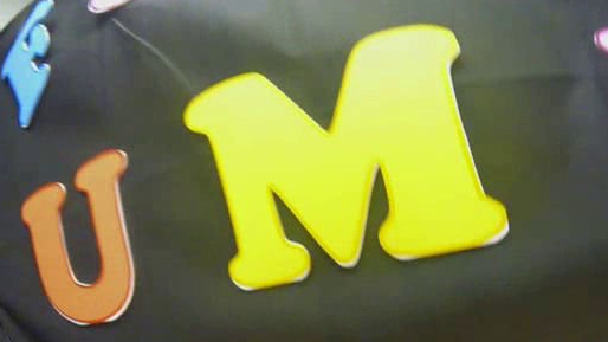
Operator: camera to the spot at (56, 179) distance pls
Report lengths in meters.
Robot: 0.539 m or so.
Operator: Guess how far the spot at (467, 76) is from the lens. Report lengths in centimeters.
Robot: Close to 40.5 cm.
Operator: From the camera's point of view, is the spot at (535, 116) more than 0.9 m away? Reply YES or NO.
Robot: NO
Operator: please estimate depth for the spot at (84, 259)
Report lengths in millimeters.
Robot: Roughly 521 mm from the viewpoint.
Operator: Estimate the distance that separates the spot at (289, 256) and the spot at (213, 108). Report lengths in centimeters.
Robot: It's about 23.7 cm.
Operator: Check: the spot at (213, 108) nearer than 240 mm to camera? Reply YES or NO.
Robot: NO
